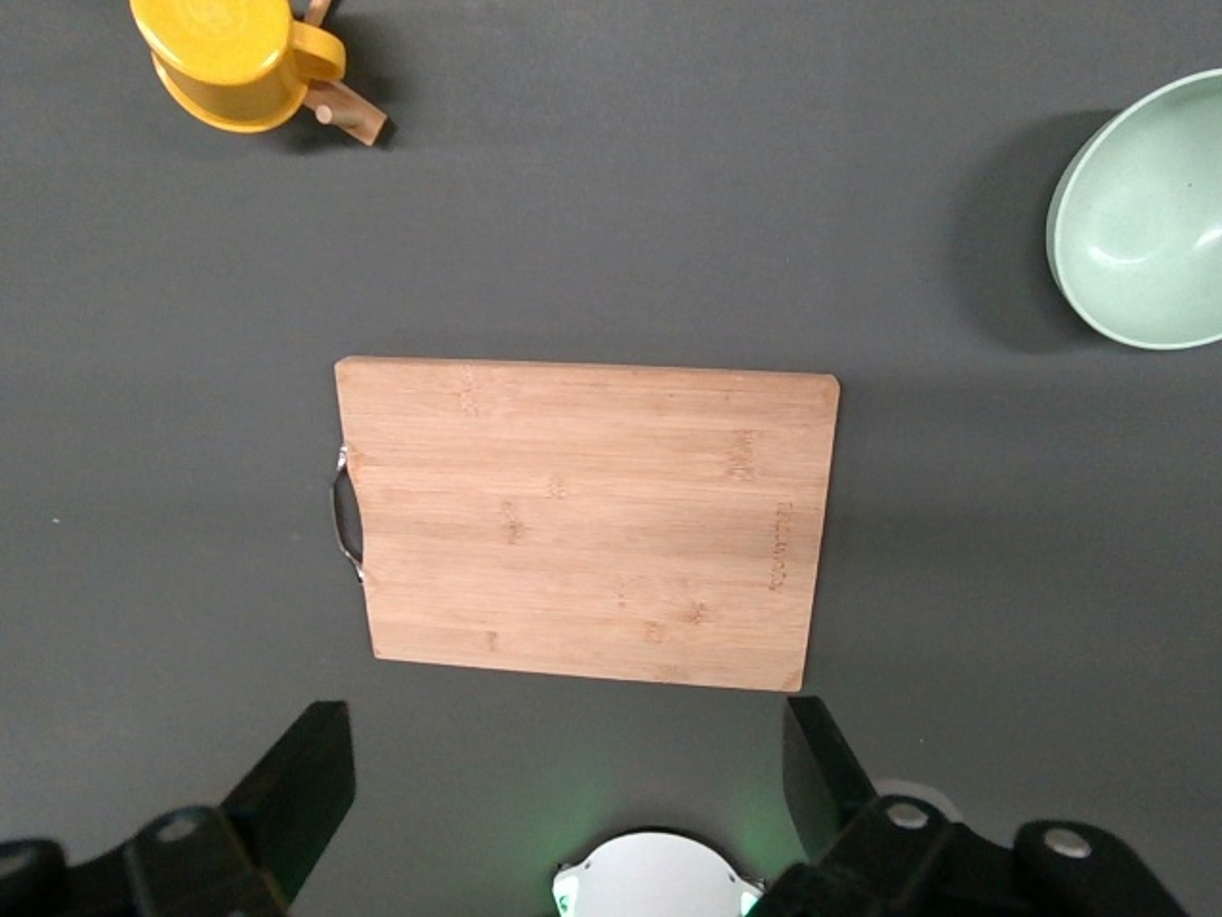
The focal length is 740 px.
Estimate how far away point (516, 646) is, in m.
0.560
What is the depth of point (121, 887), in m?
0.099
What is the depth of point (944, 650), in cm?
53.5
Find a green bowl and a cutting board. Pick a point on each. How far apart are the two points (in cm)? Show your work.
Green bowl: pixel (1135, 218), depth ≈ 41.0 cm
Cutting board: pixel (569, 520), depth ≈ 51.5 cm
Gap across the image ≈ 36.7 cm
Depth gap = 51.5 - 41.0 = 10.5 cm
Total distance = √(gap across the image² + depth gap²) = √(36.7² + 10.5²) = 38.2 cm
